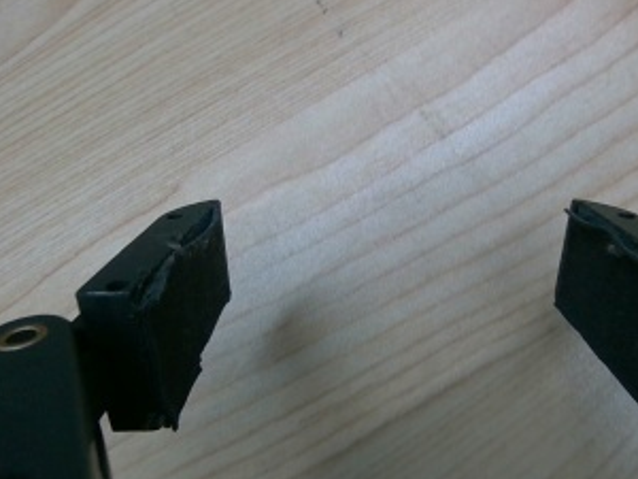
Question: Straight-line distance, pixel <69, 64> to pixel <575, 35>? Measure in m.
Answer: 0.159 meters.

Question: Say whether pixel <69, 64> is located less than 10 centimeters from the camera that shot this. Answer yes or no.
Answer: No.

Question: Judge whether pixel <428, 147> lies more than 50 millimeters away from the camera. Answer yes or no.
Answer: Yes.

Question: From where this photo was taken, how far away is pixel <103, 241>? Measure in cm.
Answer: 13.4 centimeters.

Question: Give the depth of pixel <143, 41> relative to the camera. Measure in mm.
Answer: 157 millimeters.

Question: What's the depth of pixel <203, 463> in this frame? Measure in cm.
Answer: 10.7 centimeters.

